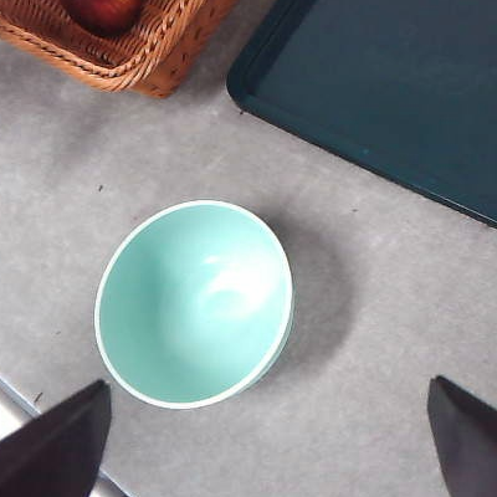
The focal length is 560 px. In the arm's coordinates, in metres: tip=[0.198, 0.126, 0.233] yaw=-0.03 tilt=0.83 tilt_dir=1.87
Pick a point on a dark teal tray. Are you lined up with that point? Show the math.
Dark teal tray: pixel (459, 77)
Spot straight below the gripper: (398, 460)
Offset right in the picture: about 0.060 m
Offset up in the picture: about 0.233 m
Picture right, in the arm's axes = (cos(yaw), sin(yaw)) = (cos(-0.03), sin(-0.03)) = (1.000, -0.030)
Picture up, in the arm's axes = (-sin(yaw), cos(yaw)) = (0.030, 1.000)
Move = offset right * picture right + offset up * picture up = 0.060 * (1.000, -0.030) + 0.233 * (0.030, 1.000) = (0.067, 0.231) m
Target = tip + move = (0.198, 0.126) + (0.067, 0.231) = (0.265, 0.357) m
Length of the move = sqrt(0.067^2 + 0.231^2) = 0.241 m
Lined up (within 0.02 m)? 0.241 >= 0.02, so no
